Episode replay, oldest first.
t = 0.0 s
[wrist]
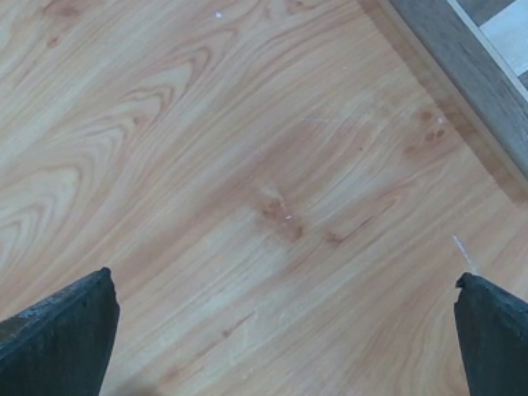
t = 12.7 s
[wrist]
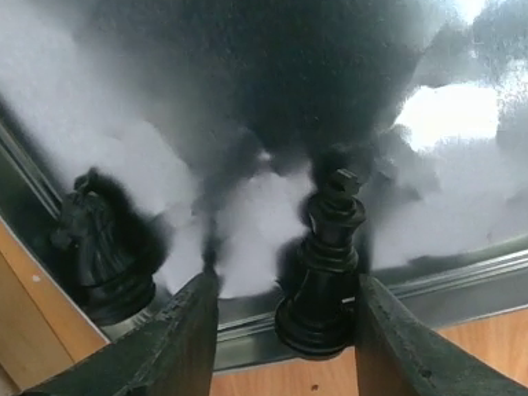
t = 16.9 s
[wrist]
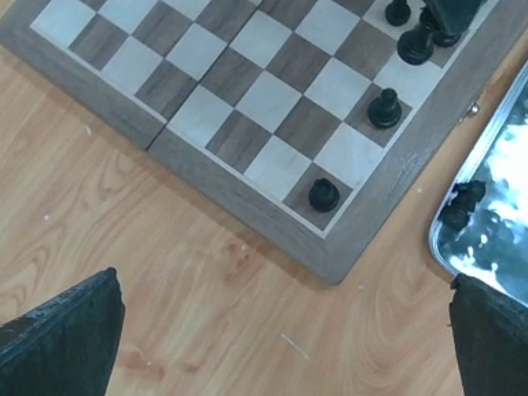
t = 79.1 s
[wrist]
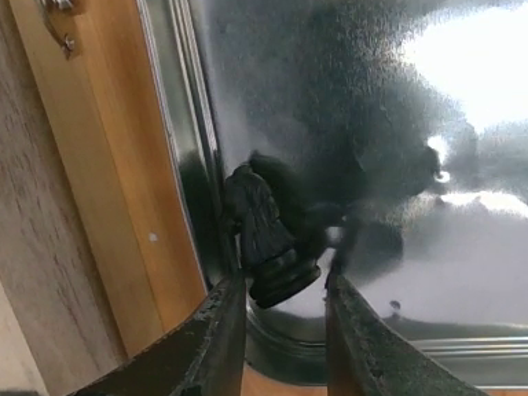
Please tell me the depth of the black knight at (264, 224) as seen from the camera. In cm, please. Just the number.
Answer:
13.7
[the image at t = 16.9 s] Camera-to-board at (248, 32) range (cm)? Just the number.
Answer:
38.0
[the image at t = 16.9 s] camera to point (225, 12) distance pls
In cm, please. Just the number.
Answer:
38.5
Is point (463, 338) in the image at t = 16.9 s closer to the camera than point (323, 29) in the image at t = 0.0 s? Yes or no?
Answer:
Yes
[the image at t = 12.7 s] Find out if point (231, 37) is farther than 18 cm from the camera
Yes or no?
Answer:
No
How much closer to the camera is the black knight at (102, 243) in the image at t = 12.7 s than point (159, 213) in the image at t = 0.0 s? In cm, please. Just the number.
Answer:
19.4
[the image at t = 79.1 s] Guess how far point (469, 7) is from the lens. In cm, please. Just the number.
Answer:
11.6
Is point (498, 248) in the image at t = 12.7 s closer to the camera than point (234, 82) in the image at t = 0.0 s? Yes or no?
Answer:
Yes
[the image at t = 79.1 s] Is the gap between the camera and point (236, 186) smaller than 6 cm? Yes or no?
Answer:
No
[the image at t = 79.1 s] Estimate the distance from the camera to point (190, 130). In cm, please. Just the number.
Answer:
13.5
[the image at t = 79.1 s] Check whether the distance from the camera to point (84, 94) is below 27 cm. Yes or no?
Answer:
Yes
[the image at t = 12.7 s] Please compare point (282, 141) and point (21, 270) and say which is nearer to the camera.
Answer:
point (282, 141)
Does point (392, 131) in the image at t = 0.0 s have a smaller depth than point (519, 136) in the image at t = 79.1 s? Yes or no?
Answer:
No
